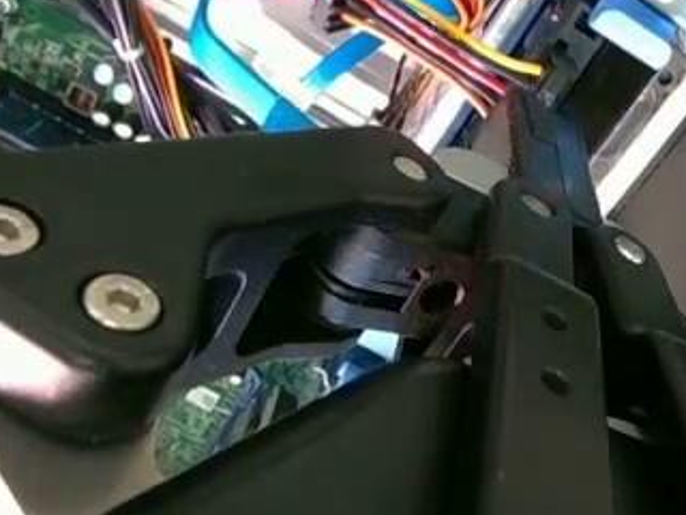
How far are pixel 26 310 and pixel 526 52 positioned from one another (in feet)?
0.425

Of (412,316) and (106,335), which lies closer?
(106,335)

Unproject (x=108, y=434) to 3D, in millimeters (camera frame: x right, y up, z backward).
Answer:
(-20, -15, -76)

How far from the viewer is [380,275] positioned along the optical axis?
118 mm

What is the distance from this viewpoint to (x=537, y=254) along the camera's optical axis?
11.3 centimetres

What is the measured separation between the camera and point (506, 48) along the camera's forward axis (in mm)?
174

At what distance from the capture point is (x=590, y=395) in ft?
0.277

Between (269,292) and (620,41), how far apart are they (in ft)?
0.286

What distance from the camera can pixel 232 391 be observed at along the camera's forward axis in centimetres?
40.0

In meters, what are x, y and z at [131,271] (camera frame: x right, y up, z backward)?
(-0.019, -0.001, -0.080)

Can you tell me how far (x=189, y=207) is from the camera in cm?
9.1

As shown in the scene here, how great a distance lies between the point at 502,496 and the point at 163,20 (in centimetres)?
29.2

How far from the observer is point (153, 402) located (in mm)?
77

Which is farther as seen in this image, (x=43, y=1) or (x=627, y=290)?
(x=43, y=1)

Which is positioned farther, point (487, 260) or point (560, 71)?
point (560, 71)

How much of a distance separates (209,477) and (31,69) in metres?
0.303

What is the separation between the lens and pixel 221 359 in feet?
0.352

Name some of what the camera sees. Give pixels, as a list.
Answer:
- blue flat cable [221, 69]
